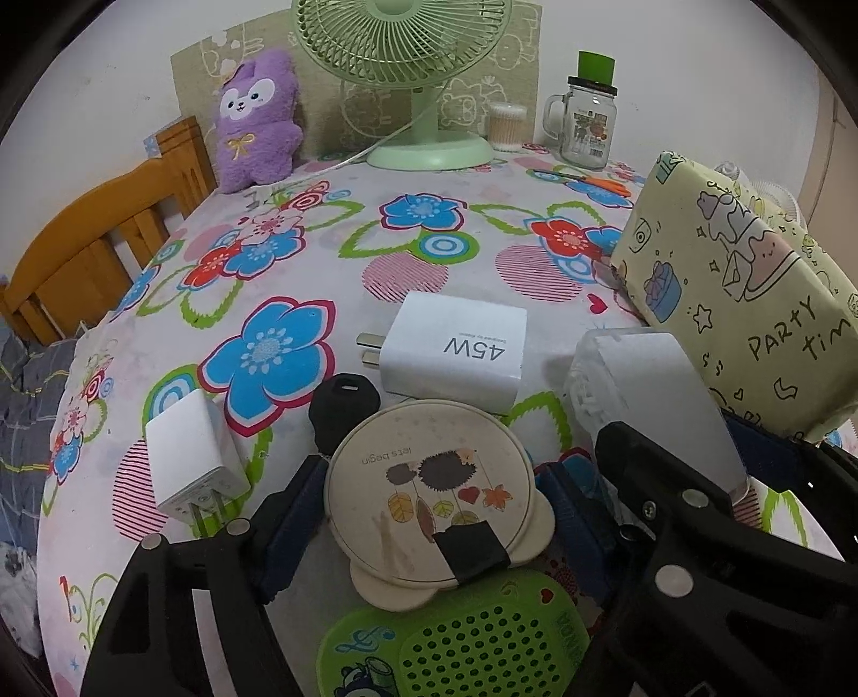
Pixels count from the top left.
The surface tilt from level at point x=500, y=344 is 1 degree.
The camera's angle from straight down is 42 degrees.
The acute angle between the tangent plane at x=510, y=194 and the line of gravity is 90 degrees.
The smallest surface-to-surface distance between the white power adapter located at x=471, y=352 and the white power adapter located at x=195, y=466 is 6.8 centimetres.
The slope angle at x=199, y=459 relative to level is 2 degrees.
